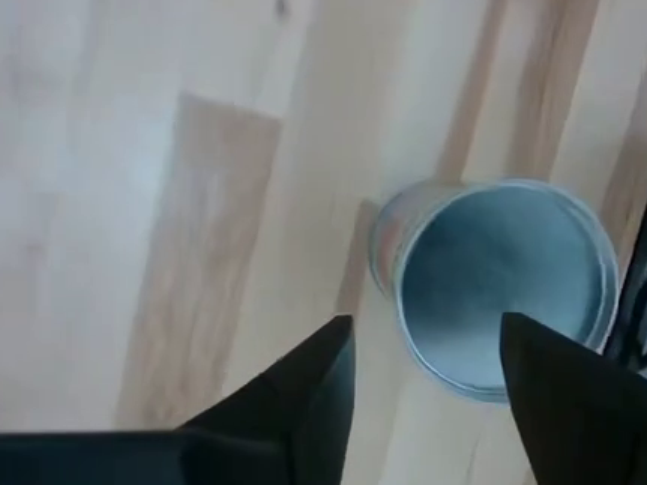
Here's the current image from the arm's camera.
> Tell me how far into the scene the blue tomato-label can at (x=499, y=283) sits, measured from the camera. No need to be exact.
The blue tomato-label can at (x=499, y=283) sits about 16 centimeters away.
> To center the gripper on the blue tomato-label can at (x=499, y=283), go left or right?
right
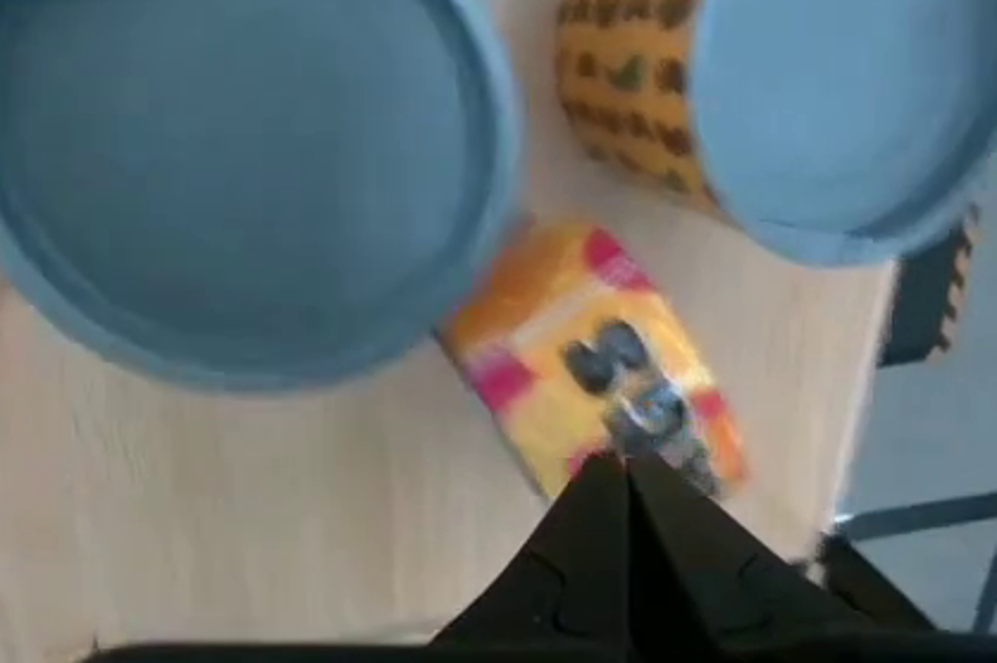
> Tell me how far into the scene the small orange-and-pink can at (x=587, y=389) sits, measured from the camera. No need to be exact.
The small orange-and-pink can at (x=587, y=389) sits about 12 centimeters away.
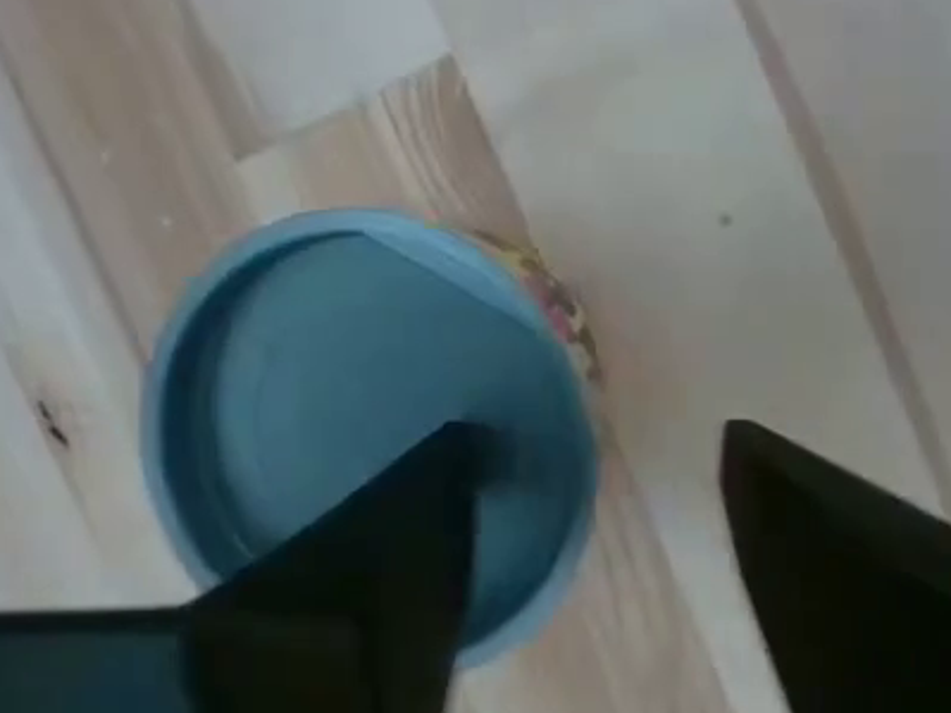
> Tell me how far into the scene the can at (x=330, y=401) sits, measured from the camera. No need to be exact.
The can at (x=330, y=401) sits about 11 centimeters away.
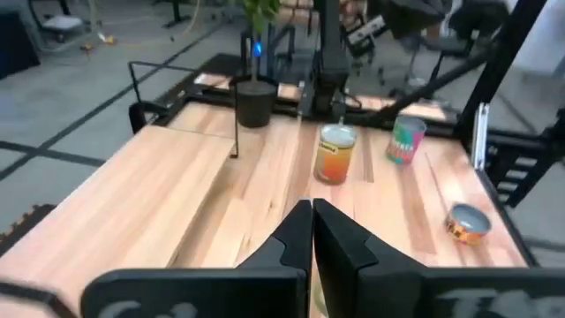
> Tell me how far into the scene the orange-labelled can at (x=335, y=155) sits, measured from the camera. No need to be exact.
The orange-labelled can at (x=335, y=155) sits about 52 centimeters away.
